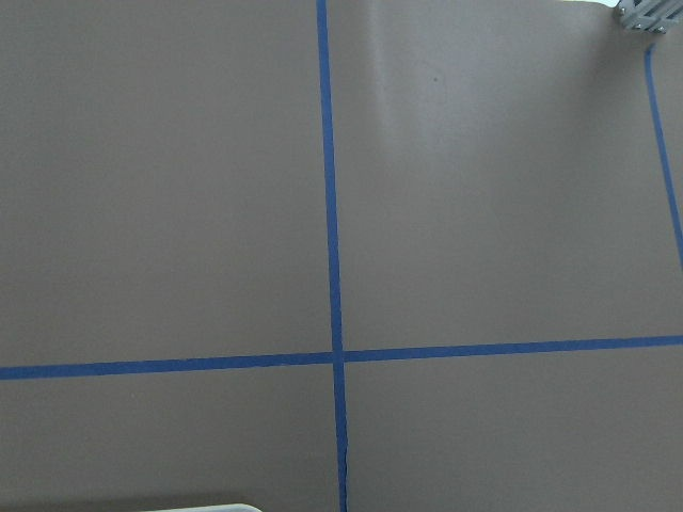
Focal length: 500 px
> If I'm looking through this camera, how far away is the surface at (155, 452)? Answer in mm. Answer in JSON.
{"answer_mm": 403}
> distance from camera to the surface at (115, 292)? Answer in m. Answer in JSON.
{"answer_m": 0.421}
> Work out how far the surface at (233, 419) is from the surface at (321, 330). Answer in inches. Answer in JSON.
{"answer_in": 4.2}
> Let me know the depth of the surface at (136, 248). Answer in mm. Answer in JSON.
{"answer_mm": 431}
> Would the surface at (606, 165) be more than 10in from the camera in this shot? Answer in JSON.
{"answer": true}
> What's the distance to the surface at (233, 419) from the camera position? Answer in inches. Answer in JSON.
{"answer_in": 16.6}
